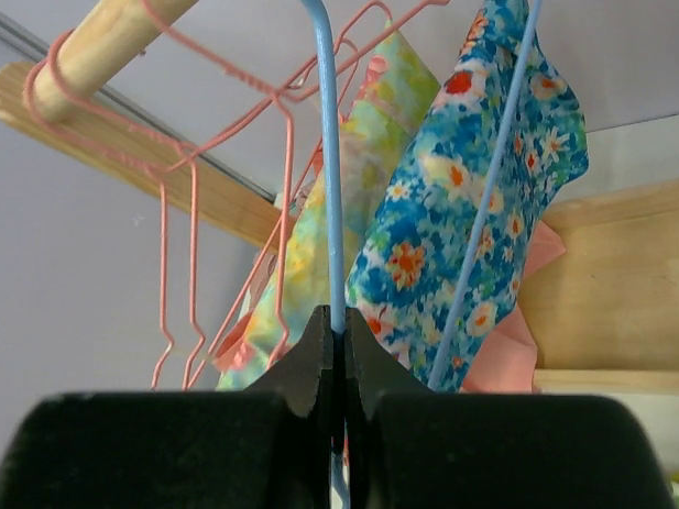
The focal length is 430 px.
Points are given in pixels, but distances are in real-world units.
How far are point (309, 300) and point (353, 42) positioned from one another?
1.218 feet

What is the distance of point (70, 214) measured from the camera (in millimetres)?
773

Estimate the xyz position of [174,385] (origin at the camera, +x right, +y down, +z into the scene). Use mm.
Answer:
(-351, 278, 912)

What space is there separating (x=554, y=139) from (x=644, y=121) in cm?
27.6

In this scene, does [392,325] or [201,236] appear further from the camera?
[201,236]

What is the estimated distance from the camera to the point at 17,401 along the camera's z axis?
70.7 centimetres

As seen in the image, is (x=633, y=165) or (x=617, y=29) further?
(x=633, y=165)

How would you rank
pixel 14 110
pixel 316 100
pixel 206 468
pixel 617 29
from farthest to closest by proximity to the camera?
pixel 316 100, pixel 617 29, pixel 14 110, pixel 206 468

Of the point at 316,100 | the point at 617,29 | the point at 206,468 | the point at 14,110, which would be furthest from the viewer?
the point at 316,100

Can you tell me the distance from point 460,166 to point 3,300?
0.750 meters

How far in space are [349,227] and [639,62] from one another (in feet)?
1.391

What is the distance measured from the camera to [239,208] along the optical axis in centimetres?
42.1

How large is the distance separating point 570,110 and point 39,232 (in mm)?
812

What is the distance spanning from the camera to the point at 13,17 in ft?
2.260

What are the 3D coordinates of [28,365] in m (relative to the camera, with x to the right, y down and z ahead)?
(-0.523, 0.187, 0.719)

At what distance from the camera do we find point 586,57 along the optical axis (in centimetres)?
51.4

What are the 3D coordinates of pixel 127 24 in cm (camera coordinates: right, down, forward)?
(-10.8, -11.7, 21.8)

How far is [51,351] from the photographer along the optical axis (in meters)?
0.744

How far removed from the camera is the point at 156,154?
1.151 feet

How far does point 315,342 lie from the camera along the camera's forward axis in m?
0.107

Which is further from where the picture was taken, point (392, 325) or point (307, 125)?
point (307, 125)

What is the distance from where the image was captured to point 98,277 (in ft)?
2.641

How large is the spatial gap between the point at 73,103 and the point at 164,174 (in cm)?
8.4
